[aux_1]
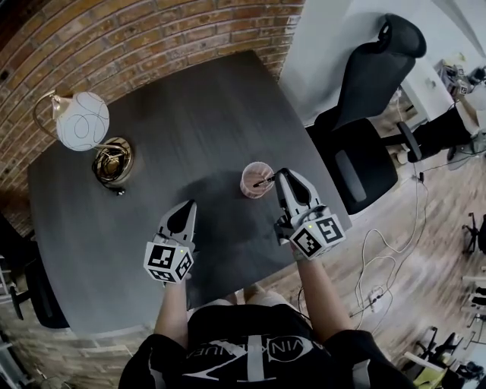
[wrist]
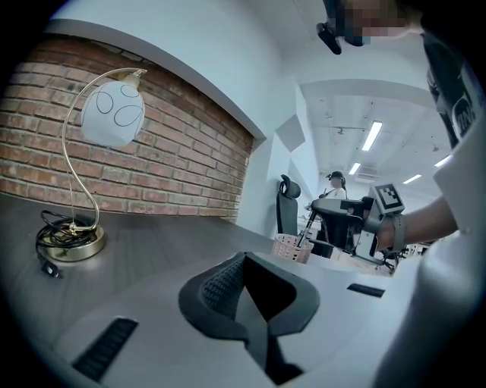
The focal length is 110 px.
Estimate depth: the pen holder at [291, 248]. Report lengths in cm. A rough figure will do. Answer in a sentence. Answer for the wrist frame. The camera sees the pen holder at [291, 248] at a depth of 20 cm.
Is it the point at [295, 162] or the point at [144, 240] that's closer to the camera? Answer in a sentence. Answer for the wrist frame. Out of the point at [295, 162] and the point at [144, 240], closest to the camera is the point at [144, 240].
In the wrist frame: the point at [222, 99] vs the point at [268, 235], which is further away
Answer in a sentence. Of the point at [222, 99] and the point at [268, 235], the one with the larger depth is the point at [268, 235].
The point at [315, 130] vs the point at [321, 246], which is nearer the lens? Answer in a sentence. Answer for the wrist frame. In the comparison between the point at [315, 130] and the point at [321, 246], the closer to the camera is the point at [321, 246].
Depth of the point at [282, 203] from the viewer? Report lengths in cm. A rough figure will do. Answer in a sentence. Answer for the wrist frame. Looking through the camera, the point at [282, 203] is about 76 cm away.
